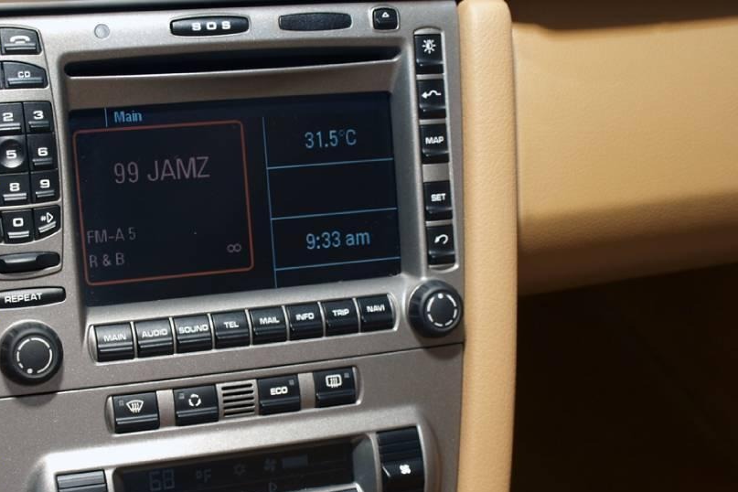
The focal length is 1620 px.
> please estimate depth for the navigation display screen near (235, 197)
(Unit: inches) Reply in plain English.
The camera is separated from the navigation display screen near (235, 197) by 25 inches.
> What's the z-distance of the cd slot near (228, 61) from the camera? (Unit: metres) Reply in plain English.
Measured from the camera, the cd slot near (228, 61) is 0.64 metres away.
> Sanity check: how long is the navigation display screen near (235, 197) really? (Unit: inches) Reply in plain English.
In the real world, the longest dimension of the navigation display screen near (235, 197) is about 5 inches.
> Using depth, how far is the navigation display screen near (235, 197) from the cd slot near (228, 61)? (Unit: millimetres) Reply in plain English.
The navigation display screen near (235, 197) and the cd slot near (228, 61) are 54 millimetres apart.
